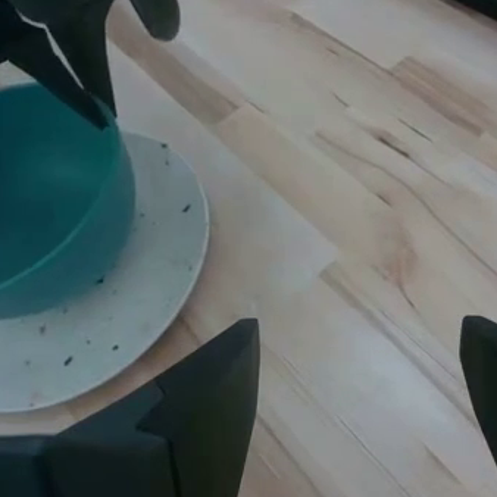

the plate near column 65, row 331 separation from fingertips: 239 mm
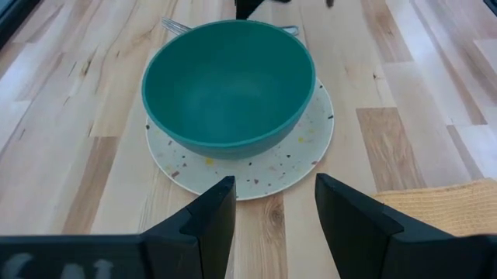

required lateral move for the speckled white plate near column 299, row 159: Right
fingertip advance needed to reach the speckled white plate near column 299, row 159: 129 mm
